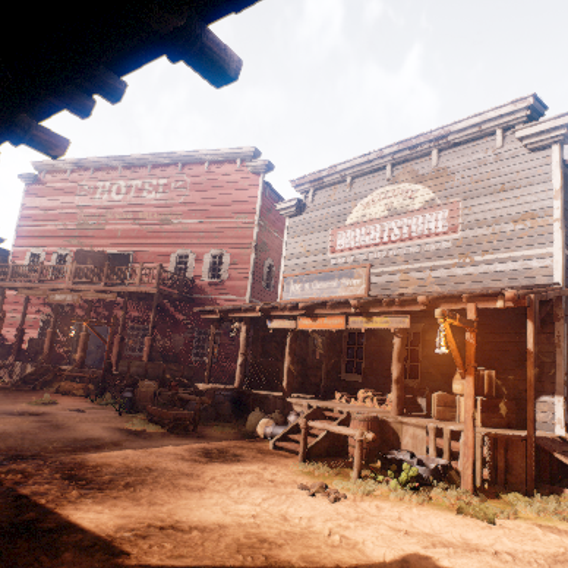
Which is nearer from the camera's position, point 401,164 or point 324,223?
point 401,164

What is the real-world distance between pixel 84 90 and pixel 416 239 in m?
11.4

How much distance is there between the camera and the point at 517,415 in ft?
33.9

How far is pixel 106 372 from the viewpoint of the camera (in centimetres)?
1785

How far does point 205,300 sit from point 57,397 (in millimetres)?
7969

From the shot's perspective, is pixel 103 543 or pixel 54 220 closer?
pixel 103 543

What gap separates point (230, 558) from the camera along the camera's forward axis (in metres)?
4.86

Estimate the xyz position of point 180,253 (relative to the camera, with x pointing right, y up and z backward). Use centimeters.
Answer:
(-538, 161, -2505)

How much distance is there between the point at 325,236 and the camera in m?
16.4

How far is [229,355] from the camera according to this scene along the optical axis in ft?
75.3

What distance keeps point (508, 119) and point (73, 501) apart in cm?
1216

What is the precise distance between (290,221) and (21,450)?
11.8 m

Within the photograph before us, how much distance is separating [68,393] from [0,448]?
11167 millimetres

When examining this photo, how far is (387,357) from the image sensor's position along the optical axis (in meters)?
13.4

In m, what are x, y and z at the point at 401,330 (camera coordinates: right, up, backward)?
(2.82, -1.08, -11.01)

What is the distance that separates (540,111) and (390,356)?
751cm

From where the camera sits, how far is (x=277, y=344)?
17409 mm

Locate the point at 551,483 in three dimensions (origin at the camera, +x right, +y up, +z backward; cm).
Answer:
(500, -372, -853)

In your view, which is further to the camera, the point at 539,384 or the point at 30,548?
the point at 539,384

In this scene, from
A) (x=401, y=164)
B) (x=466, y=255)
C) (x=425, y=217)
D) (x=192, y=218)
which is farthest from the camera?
(x=192, y=218)

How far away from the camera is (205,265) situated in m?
24.3

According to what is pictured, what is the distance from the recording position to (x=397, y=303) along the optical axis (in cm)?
1080

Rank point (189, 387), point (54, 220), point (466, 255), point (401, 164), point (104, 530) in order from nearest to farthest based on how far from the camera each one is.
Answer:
1. point (104, 530)
2. point (466, 255)
3. point (401, 164)
4. point (189, 387)
5. point (54, 220)
